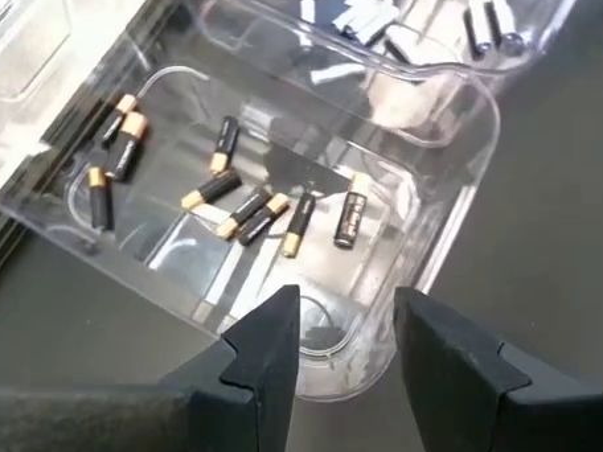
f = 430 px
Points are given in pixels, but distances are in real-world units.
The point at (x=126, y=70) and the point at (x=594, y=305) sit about 37.4 centimeters from each other.
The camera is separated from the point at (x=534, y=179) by 30.3 centimeters.
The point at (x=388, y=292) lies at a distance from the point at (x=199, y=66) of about 22.5 centimeters.
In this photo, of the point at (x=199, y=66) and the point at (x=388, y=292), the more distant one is the point at (x=199, y=66).
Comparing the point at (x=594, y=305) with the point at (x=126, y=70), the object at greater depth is the point at (x=126, y=70).
